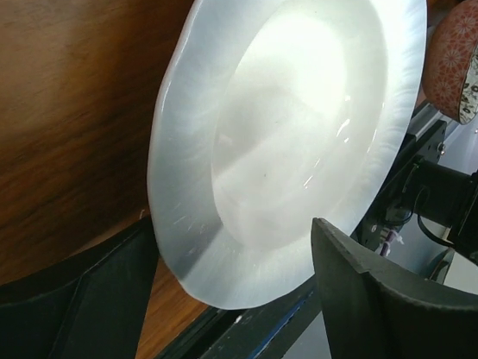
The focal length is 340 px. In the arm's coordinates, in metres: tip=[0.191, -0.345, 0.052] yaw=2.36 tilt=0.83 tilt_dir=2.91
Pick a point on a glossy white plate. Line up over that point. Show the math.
Glossy white plate: pixel (287, 93)
Going straight down, the gripper lands at: (222, 216)
Gap right in the image ≈ 0.068 m
Gap up in the image ≈ 0.042 m
Image right, in the arm's axes = (cos(yaw), sin(yaw)) = (cos(2.36), sin(2.36)) = (-0.710, 0.704)
Image up, in the arm's axes = (-sin(yaw), cos(yaw)) = (-0.704, -0.710)
Move = gap right * image right + gap up * image up = 0.068 * (-0.710, 0.704) + 0.042 * (-0.704, -0.710) = (-0.078, 0.018) m
New position = tip + move = (0.191, -0.345) + (-0.078, 0.018) = (0.113, -0.327) m
Distance to move = sqrt((-0.078)^2 + 0.018^2) = 0.080 m
Lined up before moving (within 0.02 m)? 0.080 >= 0.02, so no
